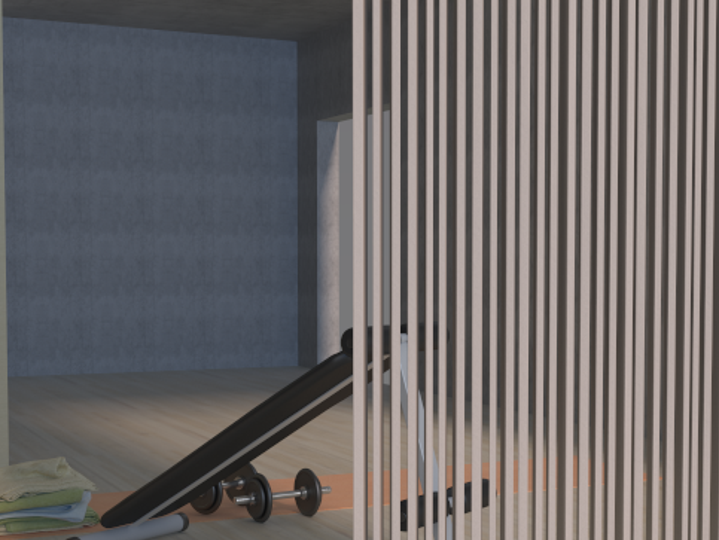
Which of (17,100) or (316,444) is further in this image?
(17,100)

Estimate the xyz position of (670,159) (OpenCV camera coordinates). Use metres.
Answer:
(0.54, -0.19, 2.29)

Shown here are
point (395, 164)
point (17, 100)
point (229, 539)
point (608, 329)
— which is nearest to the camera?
point (395, 164)

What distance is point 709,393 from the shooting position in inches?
91.4

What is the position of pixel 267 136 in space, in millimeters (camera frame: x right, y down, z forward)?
(-770, -1125, 11285)

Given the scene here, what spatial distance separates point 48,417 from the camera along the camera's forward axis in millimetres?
7819

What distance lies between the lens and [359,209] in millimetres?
2049

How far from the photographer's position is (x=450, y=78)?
8779mm

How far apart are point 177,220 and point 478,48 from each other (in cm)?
901

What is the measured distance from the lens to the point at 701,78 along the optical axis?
7.55 ft

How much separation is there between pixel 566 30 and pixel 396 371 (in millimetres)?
645

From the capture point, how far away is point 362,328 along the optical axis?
2.05m

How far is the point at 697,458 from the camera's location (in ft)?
7.58

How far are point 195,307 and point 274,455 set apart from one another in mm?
4949

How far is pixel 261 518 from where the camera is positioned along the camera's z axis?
4.64 m

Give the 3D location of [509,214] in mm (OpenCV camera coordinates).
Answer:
(246, -90, 2156)

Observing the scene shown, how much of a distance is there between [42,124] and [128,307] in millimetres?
1579

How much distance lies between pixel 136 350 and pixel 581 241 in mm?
8945

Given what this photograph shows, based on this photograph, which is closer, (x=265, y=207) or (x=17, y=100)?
(x=17, y=100)

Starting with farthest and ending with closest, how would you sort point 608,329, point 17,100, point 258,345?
point 258,345
point 17,100
point 608,329

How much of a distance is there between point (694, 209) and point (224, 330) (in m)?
9.03

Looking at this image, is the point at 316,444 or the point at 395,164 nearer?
the point at 395,164

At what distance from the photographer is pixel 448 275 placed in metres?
8.80
